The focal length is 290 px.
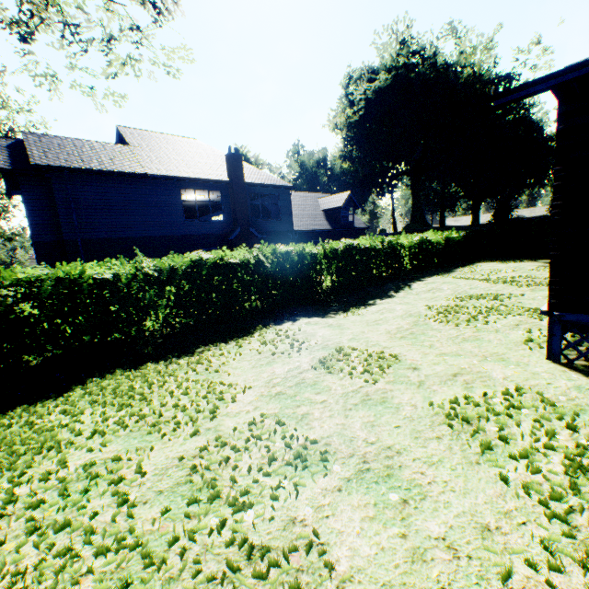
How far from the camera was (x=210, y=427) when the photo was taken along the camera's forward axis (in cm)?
411

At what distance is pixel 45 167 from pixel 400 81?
148ft

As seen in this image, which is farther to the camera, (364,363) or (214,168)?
(214,168)

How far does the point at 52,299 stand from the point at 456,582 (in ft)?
27.6

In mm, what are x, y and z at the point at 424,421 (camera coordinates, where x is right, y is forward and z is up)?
(1656, 3744, -1621)

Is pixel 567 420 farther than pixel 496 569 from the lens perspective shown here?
Yes

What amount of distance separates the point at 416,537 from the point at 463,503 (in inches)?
22.5

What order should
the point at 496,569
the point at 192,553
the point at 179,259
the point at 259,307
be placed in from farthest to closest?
the point at 259,307
the point at 179,259
the point at 192,553
the point at 496,569

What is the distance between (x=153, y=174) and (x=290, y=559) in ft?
62.1

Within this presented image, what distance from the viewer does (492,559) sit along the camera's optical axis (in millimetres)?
2137

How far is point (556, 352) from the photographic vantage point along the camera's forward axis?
5219 millimetres

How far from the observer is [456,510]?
2.54 metres

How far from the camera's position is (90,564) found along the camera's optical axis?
2387 mm

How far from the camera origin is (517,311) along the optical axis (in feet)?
28.0

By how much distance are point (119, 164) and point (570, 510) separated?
2038 cm

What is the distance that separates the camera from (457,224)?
70.2 meters

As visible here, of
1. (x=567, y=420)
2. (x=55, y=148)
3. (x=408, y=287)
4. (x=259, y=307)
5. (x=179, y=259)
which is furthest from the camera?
(x=55, y=148)

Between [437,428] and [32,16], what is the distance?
1121 centimetres

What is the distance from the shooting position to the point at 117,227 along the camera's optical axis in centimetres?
1606

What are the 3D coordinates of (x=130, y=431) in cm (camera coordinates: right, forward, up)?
(-234, 420, -195)

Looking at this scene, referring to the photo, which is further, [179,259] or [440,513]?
[179,259]

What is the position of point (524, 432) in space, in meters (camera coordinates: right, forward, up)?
(2.64, 3.38, -1.58)

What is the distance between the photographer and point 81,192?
49.0 feet
